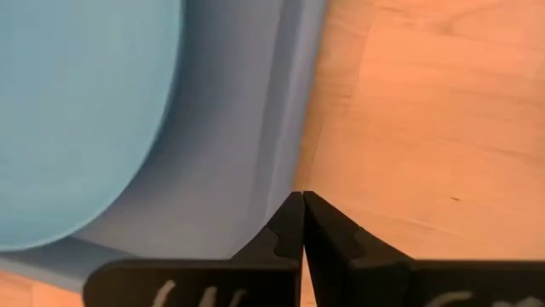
The distance between the lens and the spot at (189, 205) is 16.5 cm.
The 3D distance between the plate seen at (77, 111) and the spot at (64, 17) comes to 5.2 cm.
From the spot at (209, 144) to the spot at (25, 115) it is 12.2 cm.
